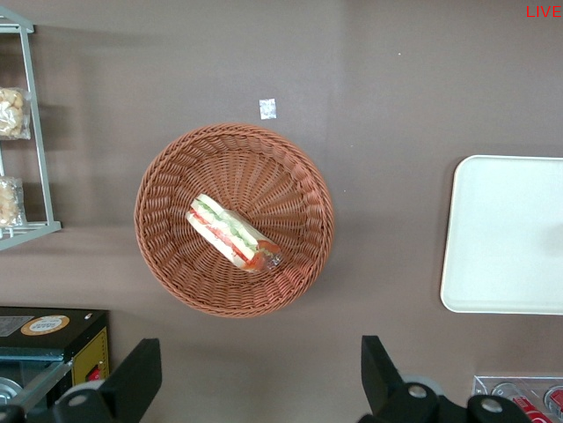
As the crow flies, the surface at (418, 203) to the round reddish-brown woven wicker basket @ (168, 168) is 396 mm.
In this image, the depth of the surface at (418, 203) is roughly 555 mm.
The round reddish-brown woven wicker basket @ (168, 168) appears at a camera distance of 499 mm.
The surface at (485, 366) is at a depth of 609 mm.
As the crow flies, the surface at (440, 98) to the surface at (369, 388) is 510 mm.
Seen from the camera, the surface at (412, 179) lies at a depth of 548 mm.
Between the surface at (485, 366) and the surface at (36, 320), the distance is 765 mm.
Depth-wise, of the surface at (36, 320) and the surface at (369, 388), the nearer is the surface at (369, 388).
